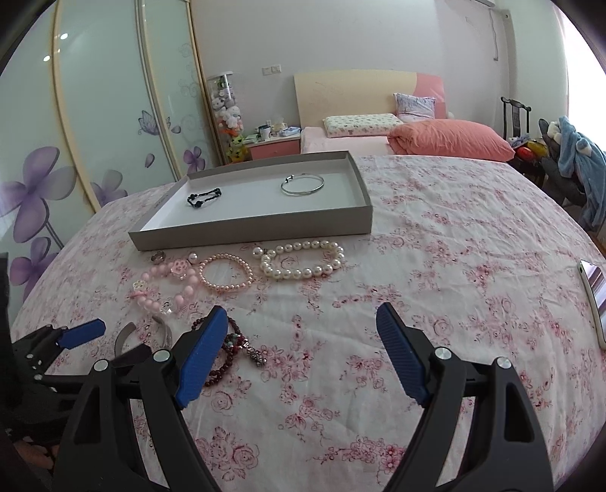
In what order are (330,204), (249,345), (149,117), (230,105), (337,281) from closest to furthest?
(249,345), (337,281), (330,204), (149,117), (230,105)

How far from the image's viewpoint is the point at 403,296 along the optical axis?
18.0cm

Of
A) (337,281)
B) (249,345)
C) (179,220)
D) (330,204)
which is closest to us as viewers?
(249,345)

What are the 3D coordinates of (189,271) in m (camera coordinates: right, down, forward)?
(-0.122, 0.028, 0.229)

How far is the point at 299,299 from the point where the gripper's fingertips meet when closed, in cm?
6.6

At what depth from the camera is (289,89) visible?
1858mm

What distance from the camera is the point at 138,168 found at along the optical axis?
110.8 cm

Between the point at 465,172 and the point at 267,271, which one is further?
the point at 465,172

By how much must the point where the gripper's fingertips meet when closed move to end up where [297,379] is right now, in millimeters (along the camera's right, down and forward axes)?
(-5, 54, 10)

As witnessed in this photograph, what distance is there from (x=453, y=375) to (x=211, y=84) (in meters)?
2.448

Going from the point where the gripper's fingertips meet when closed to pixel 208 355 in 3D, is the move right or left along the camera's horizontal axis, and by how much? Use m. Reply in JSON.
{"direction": "left", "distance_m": 0.041}

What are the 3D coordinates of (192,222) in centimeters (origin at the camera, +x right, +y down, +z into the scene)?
(-16.8, -3.5, 32.7)

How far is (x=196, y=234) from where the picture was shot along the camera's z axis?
10.17 inches

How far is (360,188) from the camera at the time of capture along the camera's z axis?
29.4 cm

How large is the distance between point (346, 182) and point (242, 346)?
0.946 ft

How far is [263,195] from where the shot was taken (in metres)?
0.356

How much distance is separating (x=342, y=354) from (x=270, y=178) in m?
0.333

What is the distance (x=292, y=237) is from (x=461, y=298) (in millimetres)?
183

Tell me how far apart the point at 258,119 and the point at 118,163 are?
1486mm

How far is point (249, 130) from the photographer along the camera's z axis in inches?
82.93

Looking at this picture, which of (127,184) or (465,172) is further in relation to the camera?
(127,184)

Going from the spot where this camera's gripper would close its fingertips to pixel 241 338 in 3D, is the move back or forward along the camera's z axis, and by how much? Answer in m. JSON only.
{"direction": "forward", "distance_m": 0.034}

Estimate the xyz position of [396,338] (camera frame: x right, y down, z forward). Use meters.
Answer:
(0.039, 0.039, 0.086)

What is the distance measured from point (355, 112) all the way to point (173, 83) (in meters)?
1.634

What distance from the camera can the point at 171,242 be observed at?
270 millimetres

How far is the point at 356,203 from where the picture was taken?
0.301 m

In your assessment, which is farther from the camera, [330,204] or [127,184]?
[127,184]
